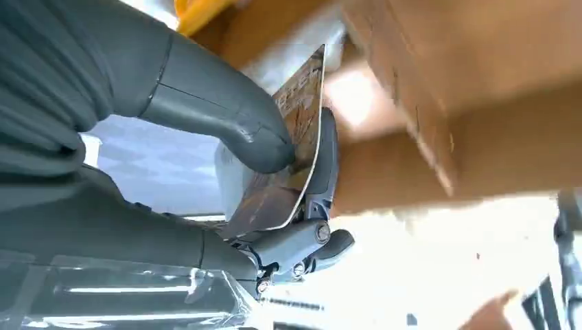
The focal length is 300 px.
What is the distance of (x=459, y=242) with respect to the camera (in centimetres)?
65.5

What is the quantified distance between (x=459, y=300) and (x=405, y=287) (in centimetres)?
12.9

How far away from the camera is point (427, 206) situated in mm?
185

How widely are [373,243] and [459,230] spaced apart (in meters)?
0.204

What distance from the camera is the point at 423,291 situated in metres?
0.629

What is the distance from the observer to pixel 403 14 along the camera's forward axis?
0.507 feet

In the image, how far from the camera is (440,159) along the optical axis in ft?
0.556

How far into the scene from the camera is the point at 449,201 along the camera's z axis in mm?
178

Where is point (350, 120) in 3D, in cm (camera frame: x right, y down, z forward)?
(4.6, -3.6, 23.1)

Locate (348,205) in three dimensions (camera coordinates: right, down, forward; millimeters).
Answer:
(42, 28, 218)

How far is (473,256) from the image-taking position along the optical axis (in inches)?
25.85

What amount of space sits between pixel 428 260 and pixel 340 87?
1.870ft

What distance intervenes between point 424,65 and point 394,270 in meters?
0.548

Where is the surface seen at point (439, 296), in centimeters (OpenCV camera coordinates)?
(31.8, 27.8, 63.2)

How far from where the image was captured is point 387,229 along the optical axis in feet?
2.089

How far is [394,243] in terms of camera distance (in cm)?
63.4
